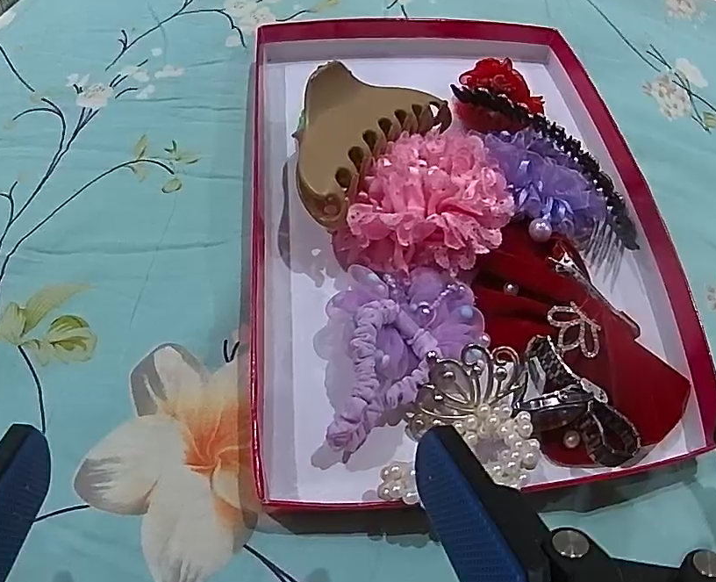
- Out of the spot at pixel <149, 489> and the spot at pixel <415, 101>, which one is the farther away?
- The spot at pixel <415, 101>.
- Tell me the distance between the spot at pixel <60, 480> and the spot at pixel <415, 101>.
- 253 millimeters.
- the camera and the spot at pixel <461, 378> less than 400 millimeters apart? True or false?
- True.
